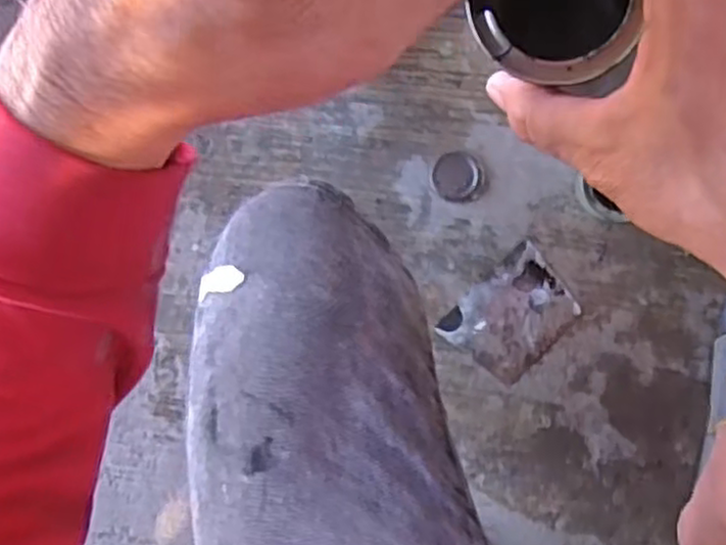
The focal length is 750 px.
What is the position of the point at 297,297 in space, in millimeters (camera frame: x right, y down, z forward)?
(-41, 16, 502)

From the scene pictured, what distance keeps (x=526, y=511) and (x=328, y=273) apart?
0.347m

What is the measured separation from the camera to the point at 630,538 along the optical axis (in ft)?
2.250

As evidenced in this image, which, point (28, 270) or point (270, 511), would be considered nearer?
point (28, 270)

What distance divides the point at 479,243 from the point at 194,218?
0.278m

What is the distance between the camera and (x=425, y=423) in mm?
481

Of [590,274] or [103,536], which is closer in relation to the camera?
[590,274]

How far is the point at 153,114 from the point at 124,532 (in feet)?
2.327

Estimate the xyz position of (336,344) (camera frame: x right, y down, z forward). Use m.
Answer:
(-0.015, 0.045, 0.489)

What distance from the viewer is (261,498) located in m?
0.461

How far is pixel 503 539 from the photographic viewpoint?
27.80 inches

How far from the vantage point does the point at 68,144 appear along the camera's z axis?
0.188 metres

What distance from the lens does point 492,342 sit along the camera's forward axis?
2.304ft

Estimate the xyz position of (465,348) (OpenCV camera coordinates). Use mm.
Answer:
(98, 71, 710)

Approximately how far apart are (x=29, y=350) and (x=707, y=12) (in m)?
0.211

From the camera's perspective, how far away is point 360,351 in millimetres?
489

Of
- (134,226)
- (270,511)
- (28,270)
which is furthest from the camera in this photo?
(270,511)

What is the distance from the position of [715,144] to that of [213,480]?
0.369 metres

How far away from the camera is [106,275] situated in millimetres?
230

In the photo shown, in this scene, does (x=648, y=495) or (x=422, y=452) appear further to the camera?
(x=648, y=495)

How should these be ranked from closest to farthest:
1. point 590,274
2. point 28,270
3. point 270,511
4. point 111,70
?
1. point 111,70
2. point 28,270
3. point 270,511
4. point 590,274

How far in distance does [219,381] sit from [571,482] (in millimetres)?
370

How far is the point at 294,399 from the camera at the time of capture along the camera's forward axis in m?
0.475
